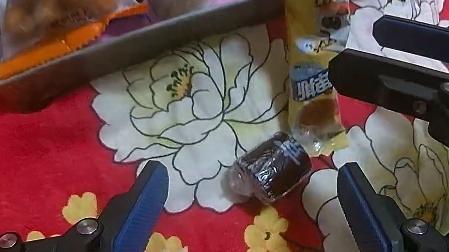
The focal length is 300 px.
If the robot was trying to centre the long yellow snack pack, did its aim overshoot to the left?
yes

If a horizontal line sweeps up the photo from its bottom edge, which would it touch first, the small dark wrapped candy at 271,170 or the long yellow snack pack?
the small dark wrapped candy

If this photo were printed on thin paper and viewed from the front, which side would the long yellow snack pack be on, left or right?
right

